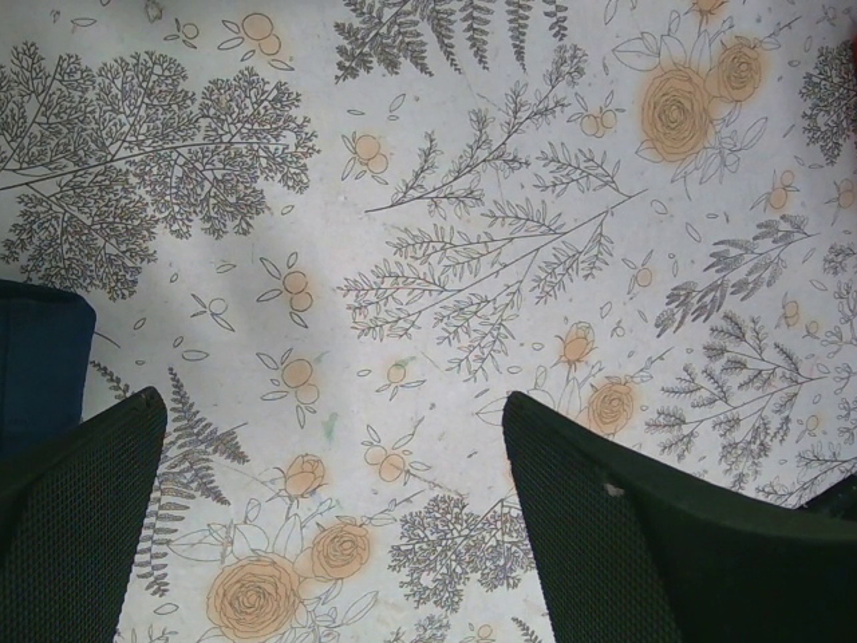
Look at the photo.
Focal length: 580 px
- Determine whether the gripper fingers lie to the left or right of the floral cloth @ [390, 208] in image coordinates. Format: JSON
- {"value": "left"}
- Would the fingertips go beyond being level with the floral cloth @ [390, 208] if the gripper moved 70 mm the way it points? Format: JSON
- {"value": false}
